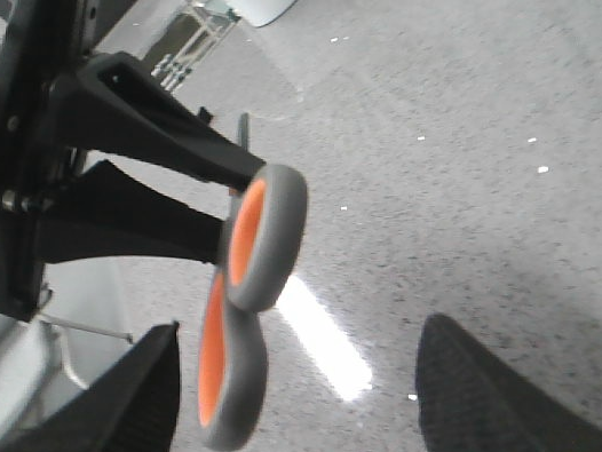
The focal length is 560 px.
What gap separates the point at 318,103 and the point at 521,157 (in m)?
0.301

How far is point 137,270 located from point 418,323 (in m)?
0.438

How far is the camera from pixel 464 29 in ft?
1.784

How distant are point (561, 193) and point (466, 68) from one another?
0.189 meters

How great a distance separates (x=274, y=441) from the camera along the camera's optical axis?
401mm

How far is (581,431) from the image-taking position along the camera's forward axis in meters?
0.073

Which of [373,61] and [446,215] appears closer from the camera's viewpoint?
[446,215]

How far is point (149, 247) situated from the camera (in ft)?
0.788

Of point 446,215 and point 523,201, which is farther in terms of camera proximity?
point 446,215

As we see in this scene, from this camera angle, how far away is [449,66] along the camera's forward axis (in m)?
0.524

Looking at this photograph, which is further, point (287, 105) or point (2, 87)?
point (287, 105)

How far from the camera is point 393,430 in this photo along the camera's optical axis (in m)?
0.343

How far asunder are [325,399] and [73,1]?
29.7 cm

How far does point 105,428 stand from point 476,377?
0.055 metres

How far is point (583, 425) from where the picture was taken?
7.5 cm

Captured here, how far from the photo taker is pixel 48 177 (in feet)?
0.721

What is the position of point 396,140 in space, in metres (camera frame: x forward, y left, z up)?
(0.509, -0.087, 0.078)

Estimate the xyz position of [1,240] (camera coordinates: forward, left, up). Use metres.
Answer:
(0.226, 0.119, -0.006)

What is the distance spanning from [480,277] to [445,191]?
89 millimetres

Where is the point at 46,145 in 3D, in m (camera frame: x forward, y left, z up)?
(0.208, 0.094, 0.030)

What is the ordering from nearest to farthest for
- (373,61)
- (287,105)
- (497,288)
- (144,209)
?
(144,209) → (497,288) → (373,61) → (287,105)

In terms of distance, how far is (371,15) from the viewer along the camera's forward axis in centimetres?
69.9

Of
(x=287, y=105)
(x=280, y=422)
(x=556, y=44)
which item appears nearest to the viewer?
(x=280, y=422)
